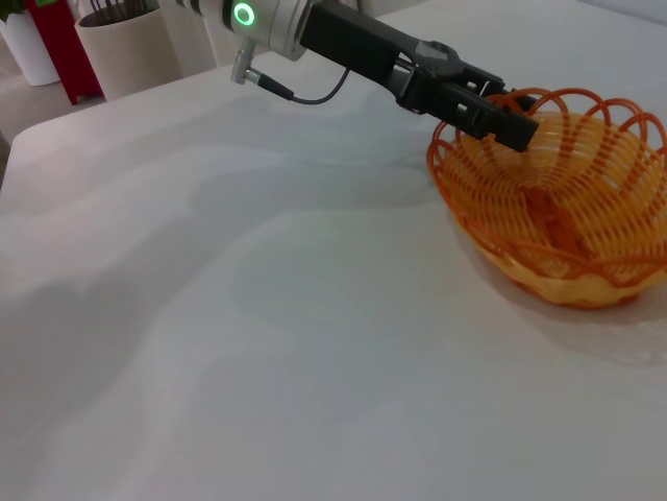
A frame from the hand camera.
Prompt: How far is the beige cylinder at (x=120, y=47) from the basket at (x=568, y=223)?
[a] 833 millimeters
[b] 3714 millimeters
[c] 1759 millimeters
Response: c

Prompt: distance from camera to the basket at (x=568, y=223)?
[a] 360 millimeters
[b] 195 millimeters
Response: a

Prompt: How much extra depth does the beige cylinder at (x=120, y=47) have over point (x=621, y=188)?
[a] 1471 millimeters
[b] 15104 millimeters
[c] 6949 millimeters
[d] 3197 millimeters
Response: a

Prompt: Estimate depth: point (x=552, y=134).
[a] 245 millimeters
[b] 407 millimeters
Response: b

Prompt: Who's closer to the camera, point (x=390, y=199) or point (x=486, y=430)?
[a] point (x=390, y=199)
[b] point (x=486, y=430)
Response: b

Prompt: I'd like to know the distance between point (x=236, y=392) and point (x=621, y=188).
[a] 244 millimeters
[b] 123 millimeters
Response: a

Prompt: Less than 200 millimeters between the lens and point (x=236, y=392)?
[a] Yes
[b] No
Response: b

